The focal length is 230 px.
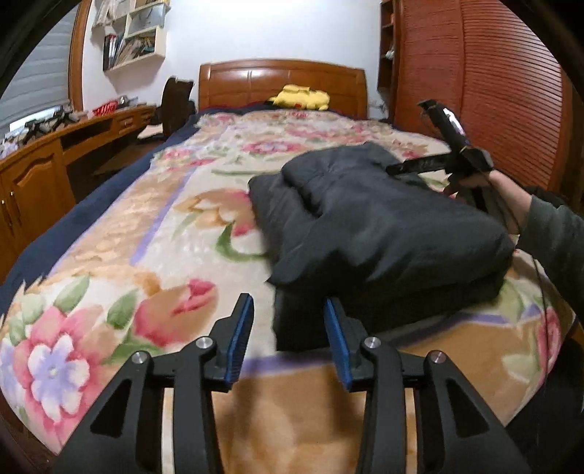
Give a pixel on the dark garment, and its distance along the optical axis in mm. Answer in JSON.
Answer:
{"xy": [383, 226], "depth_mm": 128}

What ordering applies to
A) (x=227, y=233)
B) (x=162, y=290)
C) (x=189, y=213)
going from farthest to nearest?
1. (x=189, y=213)
2. (x=227, y=233)
3. (x=162, y=290)

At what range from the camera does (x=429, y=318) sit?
0.548 ft

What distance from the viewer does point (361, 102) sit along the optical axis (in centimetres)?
165.9

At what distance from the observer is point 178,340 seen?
146 mm

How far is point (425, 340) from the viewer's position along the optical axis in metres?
0.148

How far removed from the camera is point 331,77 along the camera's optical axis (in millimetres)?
1516

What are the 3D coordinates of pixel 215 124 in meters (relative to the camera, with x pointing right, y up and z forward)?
(-0.454, 0.717, 1.177)

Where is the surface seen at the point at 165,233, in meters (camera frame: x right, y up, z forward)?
(-0.171, 0.012, 0.274)

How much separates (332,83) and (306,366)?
204.4 centimetres

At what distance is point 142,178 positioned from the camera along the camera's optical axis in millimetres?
454

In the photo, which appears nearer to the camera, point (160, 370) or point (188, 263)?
point (160, 370)

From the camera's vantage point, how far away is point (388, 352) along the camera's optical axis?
6.7 centimetres

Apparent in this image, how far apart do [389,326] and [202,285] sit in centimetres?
17.0

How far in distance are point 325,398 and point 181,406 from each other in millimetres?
96

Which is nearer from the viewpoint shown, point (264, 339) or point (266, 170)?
point (264, 339)

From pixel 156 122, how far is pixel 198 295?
1.835m

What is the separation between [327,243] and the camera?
0.378 feet
